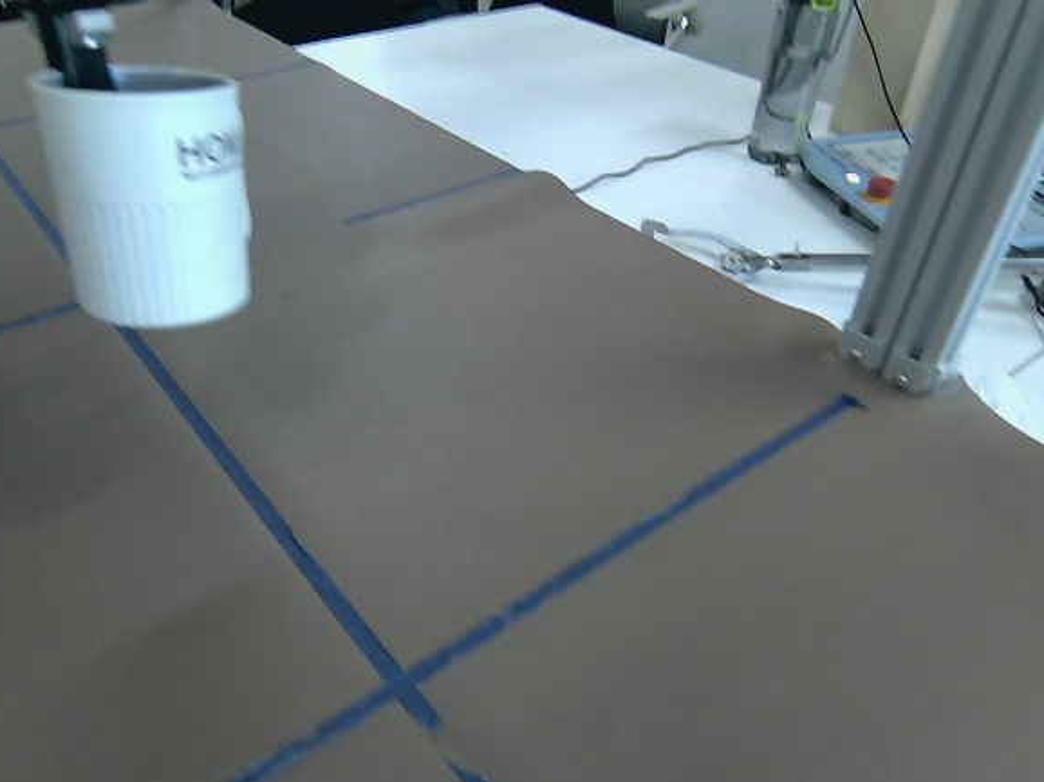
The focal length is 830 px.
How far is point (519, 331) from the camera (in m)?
0.591
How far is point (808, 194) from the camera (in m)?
1.008
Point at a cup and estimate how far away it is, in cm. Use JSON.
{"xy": [147, 154], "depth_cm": 36.7}
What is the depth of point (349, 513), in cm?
45.0
